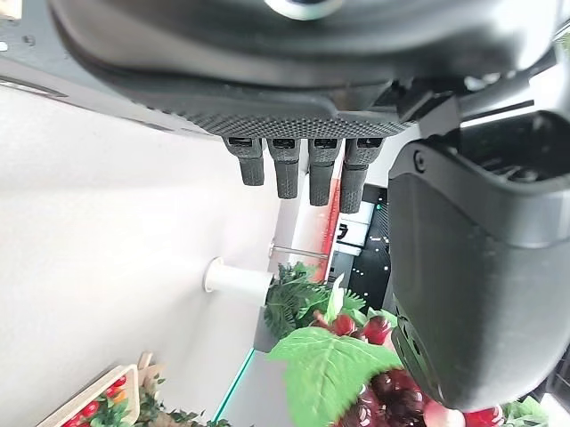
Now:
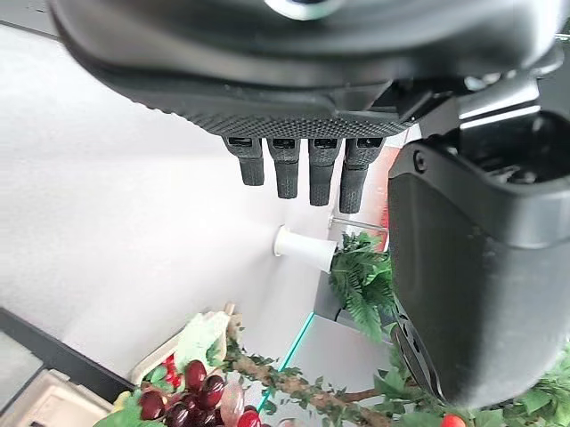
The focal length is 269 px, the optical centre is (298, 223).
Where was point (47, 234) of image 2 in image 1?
out of view
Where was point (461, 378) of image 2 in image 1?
on the gripper
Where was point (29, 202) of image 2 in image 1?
out of view
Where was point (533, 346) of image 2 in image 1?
on the gripper
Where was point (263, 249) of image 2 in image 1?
[192, 285]
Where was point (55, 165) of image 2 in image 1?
out of view
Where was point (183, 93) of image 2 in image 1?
on the gripper
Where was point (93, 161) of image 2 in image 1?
out of view
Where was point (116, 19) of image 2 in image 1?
on the gripper
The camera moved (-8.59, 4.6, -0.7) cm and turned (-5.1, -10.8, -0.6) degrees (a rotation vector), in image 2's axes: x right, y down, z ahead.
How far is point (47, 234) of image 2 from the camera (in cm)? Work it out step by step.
Same point in image 1: out of view, so can't triangulate
Depth by eye ≈ 67.6 cm
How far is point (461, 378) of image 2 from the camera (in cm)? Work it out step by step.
Same point in image 1: it moves with the camera, so can't triangulate
Depth by eye ≈ 7.1 cm
